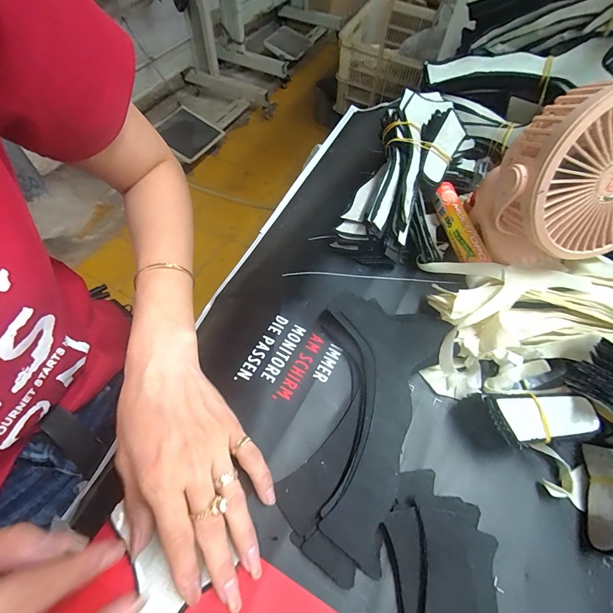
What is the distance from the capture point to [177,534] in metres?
0.194

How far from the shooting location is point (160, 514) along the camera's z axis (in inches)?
7.60

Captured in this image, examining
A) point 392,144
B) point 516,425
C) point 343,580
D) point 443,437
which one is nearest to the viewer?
point 343,580

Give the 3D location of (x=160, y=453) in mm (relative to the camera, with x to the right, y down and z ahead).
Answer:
(-88, 89, 202)

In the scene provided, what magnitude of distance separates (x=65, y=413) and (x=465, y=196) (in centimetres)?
46.9

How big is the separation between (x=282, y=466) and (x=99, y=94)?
0.292m

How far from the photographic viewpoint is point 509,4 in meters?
0.352

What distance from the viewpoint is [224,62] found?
5.515 ft

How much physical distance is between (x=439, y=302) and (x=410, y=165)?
145mm

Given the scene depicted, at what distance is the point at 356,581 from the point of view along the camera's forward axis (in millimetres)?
215

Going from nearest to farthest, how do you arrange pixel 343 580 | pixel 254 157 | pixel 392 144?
pixel 343 580 → pixel 392 144 → pixel 254 157

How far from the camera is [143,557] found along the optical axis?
212 mm

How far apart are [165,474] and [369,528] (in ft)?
0.439

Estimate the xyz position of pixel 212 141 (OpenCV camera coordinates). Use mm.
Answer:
(-419, -735, 1485)

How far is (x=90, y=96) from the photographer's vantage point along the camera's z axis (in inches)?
8.86

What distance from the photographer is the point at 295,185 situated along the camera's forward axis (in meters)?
0.666

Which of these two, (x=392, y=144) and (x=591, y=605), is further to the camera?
(x=392, y=144)

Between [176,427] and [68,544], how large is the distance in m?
0.077

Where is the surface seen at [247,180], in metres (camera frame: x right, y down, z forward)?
(-0.261, -0.555, 1.468)

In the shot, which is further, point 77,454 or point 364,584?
point 77,454

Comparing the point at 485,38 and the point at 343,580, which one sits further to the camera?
the point at 485,38

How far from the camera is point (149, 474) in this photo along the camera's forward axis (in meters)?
0.196

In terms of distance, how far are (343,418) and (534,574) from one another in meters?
0.155
